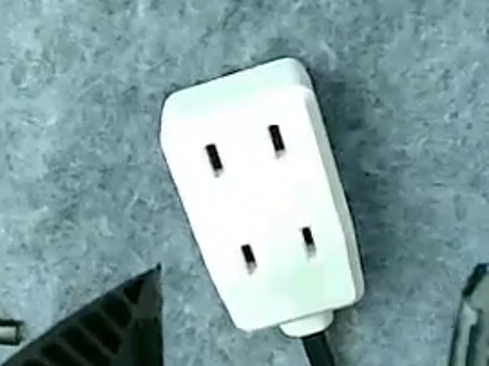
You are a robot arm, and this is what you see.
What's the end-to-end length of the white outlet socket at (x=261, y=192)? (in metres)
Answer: 0.057
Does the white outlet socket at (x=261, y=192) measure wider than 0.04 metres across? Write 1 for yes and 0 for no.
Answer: 0
